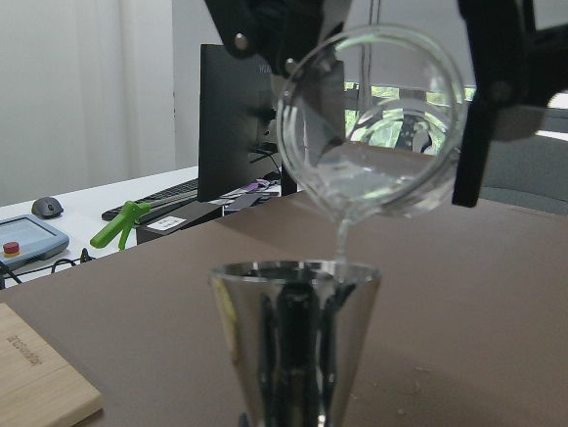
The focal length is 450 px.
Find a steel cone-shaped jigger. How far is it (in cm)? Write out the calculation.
Location: (295, 338)
Edges: (227, 343), (364, 343)
Apparent size = 364 - 227 = 137 px
Physical size ≈ 3.8 cm
Depth = focal length · physical size / apparent size = 450 · 3.8 / 137 = 12.5 cm
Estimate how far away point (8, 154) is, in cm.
247.1
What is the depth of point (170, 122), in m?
2.409
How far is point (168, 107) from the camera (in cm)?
239.4
